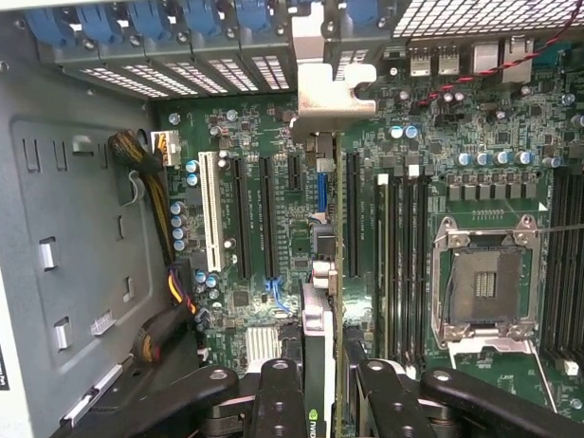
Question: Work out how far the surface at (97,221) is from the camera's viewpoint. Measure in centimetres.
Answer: Somewhere near 20.2 cm.

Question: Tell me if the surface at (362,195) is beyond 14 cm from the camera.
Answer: yes

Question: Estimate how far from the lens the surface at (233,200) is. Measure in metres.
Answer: Roughly 0.273 m.

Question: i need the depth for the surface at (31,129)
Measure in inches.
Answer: The camera is 6.2 in from the surface at (31,129).

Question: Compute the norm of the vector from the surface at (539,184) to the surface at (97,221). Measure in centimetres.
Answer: That's roughly 28.6 cm.

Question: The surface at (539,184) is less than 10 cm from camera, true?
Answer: no

